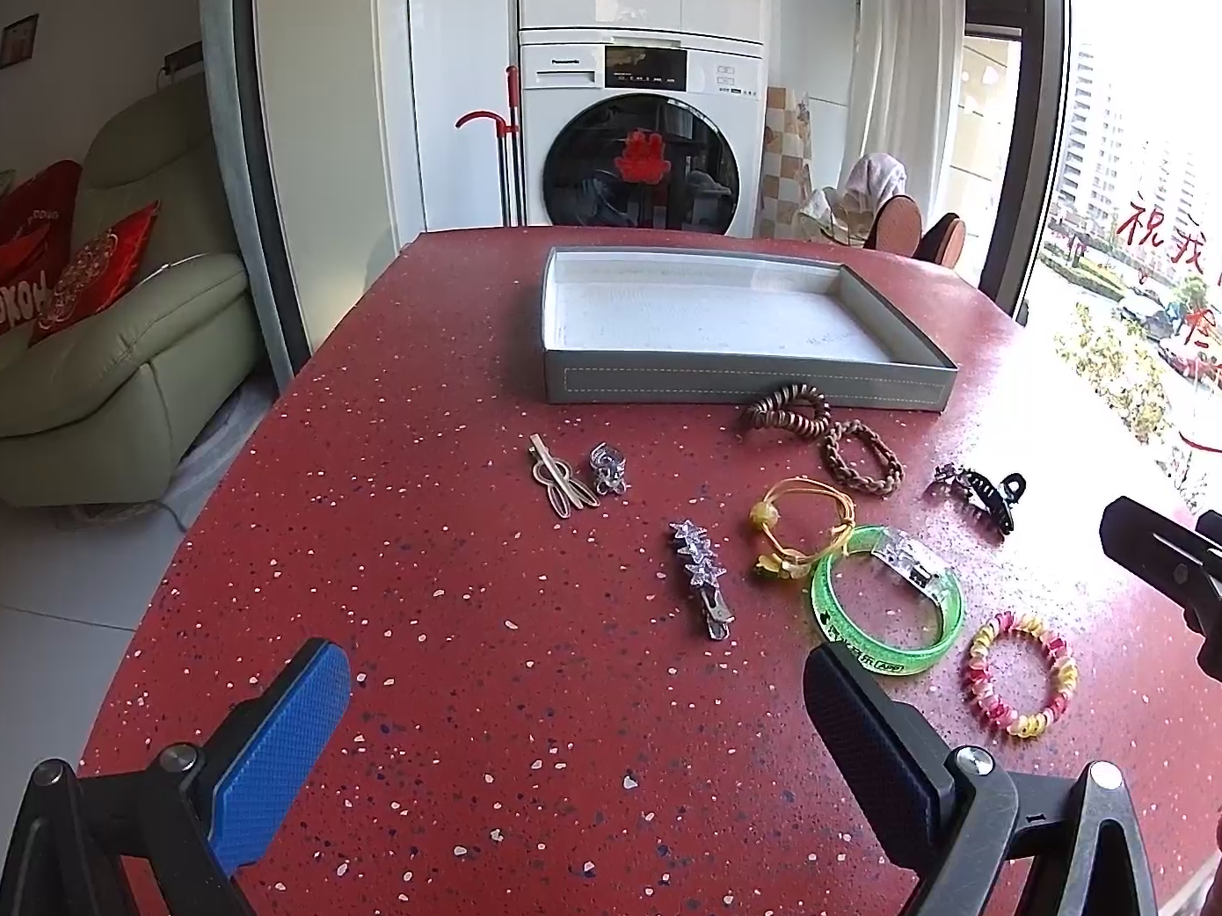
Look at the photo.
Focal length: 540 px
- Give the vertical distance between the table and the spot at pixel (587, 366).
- approximately 27 millimetres
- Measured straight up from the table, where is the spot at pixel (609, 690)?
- approximately 0 millimetres
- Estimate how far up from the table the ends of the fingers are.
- approximately 71 millimetres
